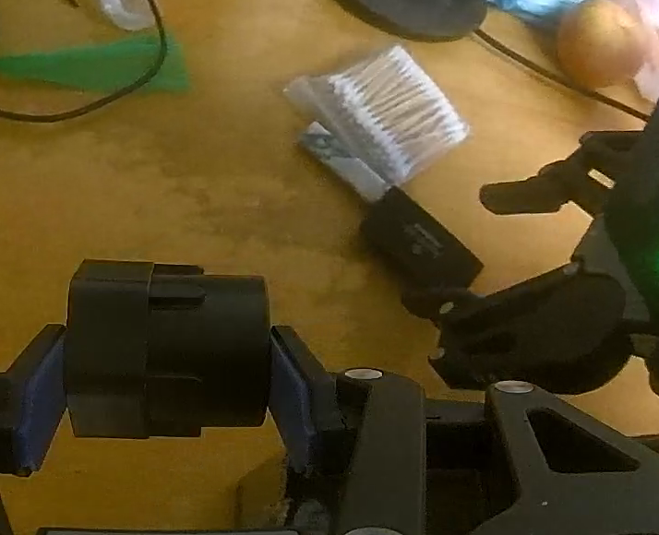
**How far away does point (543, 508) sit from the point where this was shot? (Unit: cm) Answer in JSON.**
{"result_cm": 7.3}

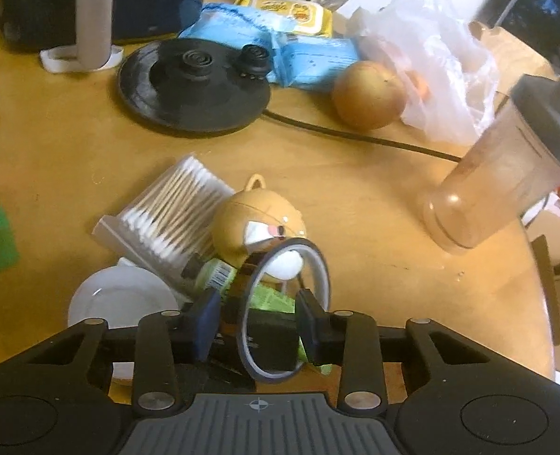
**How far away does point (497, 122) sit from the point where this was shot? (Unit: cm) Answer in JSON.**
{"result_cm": 23.7}

